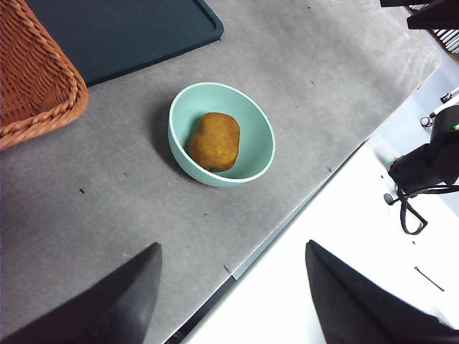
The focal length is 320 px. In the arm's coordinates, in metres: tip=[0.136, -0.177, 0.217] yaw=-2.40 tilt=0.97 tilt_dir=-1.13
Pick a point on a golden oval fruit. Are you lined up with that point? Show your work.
Golden oval fruit: at (214, 140)
Spot straight below the gripper: (144, 320)
Error right in the image ≈ 0.039 m
Error up in the image ≈ 0.166 m
Image right, in the arm's axes = (cos(yaw), sin(yaw)) = (cos(-2.40), sin(-2.40)) = (-0.737, -0.675)
Image up, in the arm's axes = (-sin(yaw), cos(yaw)) = (0.675, -0.737)
Move = error right × image right + error up × image up = 0.039 × (-0.737, -0.675) + 0.166 × (0.675, -0.737) = (0.083, -0.149) m
Target = tip + move = (0.136, -0.177) + (0.083, -0.149) = (0.219, -0.326) m
Length of the move = √(0.083² + (-0.149)²) = 0.171 m
Lined up (within 0.02 m)? 0.171 ≥ 0.02, so no
